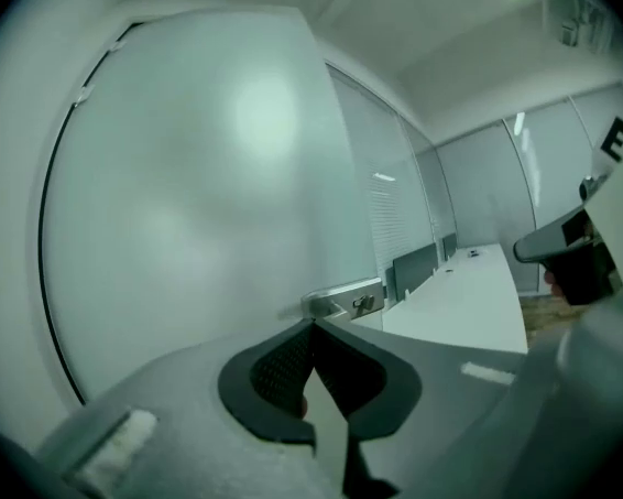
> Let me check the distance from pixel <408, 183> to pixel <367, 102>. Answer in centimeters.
70.6
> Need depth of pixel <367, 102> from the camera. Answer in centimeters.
96.7
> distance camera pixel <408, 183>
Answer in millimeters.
1133
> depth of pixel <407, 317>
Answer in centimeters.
66.2
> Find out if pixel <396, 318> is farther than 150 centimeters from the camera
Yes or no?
No.
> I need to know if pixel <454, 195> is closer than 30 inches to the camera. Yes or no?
No.
